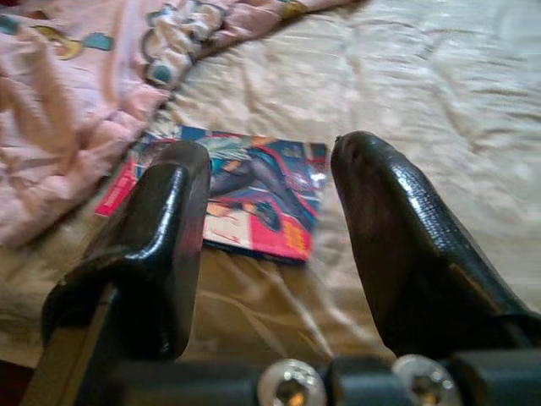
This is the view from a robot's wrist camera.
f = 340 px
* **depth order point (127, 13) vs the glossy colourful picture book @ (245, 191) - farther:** Point (127, 13).
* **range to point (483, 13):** 69 centimetres.
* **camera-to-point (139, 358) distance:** 7 centimetres.
